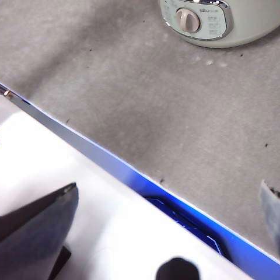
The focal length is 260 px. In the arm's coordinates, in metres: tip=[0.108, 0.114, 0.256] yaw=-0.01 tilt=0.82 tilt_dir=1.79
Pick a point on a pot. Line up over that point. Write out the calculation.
Pot: at (227, 24)
Going straight down, the gripper lands at: (213, 231)
Gap right in the picture ≈ 0.039 m
Gap up in the picture ≈ 0.271 m
Picture right, in the arm's axes = (cos(yaw), sin(yaw)) = (cos(-0.01), sin(-0.01)) = (1.000, -0.010)
Picture up, in the arm's axes = (-sin(yaw), cos(yaw)) = (0.010, 1.000)
Move = gap right × picture right + gap up × picture up = 0.039 × (1.000, -0.010) + 0.271 × (0.010, 1.000) = (0.042, 0.271) m
Goal = tip + move = (0.108, 0.114) + (0.042, 0.271) = (0.150, 0.385) m
Length of the move = √(0.042² + 0.271²) = 0.274 m
Already lined up (within 0.02 m)? 0.274 ≥ 0.02, so no
